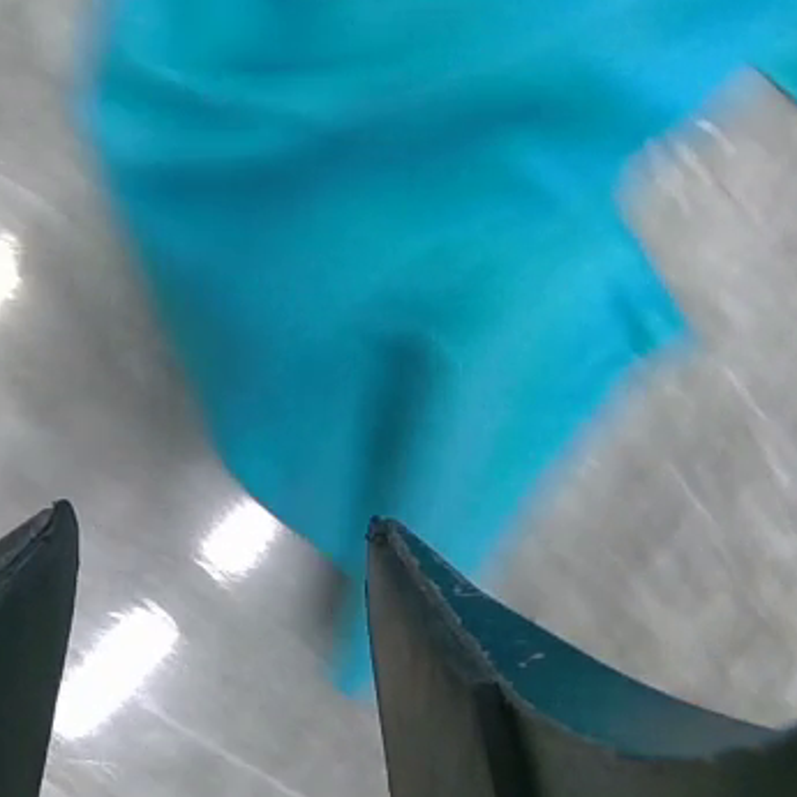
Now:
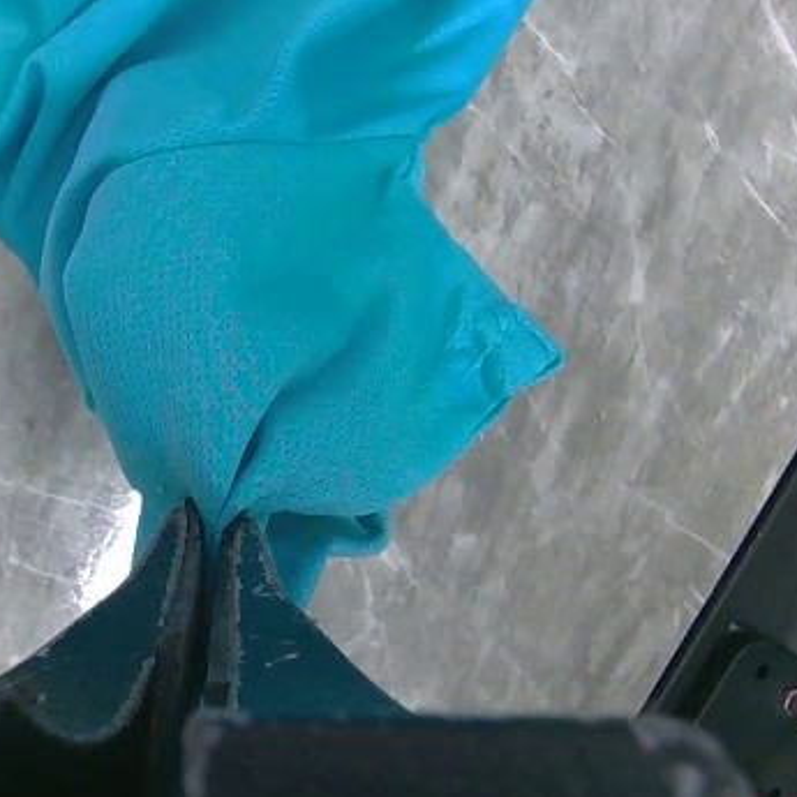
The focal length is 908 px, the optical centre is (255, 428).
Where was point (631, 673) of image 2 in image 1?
out of view
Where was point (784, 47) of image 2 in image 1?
out of view
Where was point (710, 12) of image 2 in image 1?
out of view
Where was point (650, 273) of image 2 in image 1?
out of view
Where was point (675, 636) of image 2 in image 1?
out of view
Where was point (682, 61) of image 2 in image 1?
out of view
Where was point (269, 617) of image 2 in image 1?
on the gripper
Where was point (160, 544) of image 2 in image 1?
on the gripper
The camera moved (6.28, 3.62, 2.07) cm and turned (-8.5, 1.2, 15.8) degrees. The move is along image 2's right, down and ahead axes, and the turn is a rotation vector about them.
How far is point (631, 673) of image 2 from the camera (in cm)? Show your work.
Match in image 1: out of view, so can't triangulate
Depth ≈ 32.5 cm
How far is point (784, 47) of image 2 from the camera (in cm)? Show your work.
Match in image 1: out of view, so can't triangulate
Depth ≈ 28.0 cm
